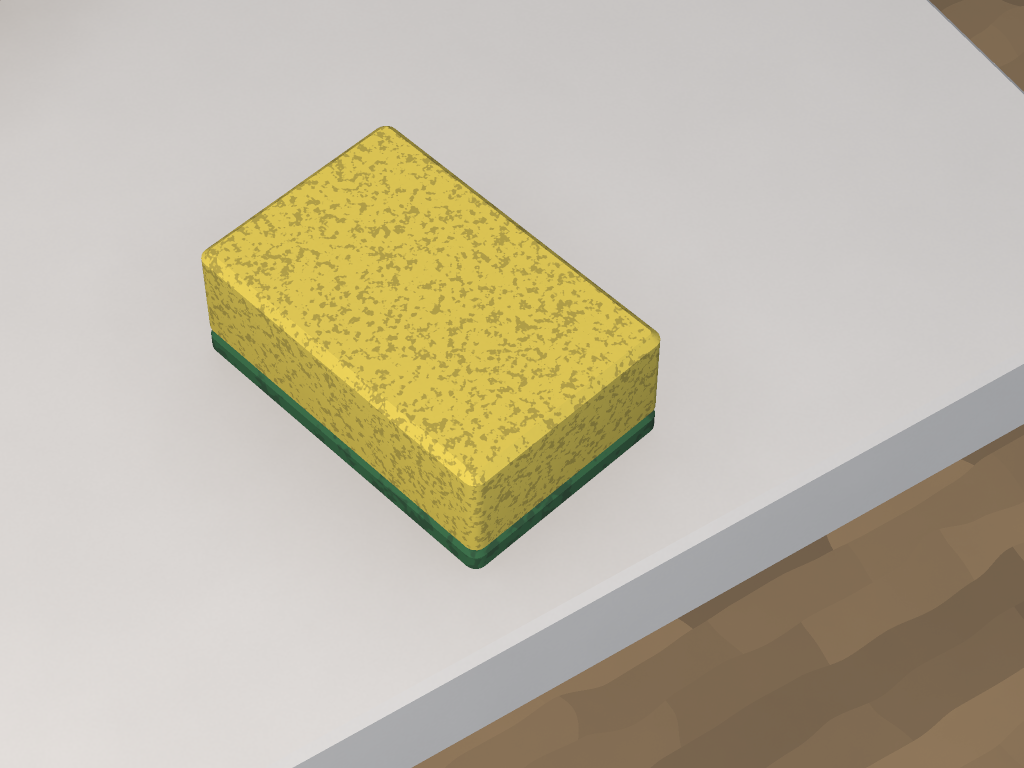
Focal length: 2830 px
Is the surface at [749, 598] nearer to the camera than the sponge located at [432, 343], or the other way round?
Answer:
The sponge located at [432, 343]
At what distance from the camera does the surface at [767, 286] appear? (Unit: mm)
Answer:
638 mm
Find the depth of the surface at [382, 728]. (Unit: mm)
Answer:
575 mm
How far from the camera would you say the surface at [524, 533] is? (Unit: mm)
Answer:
596 mm
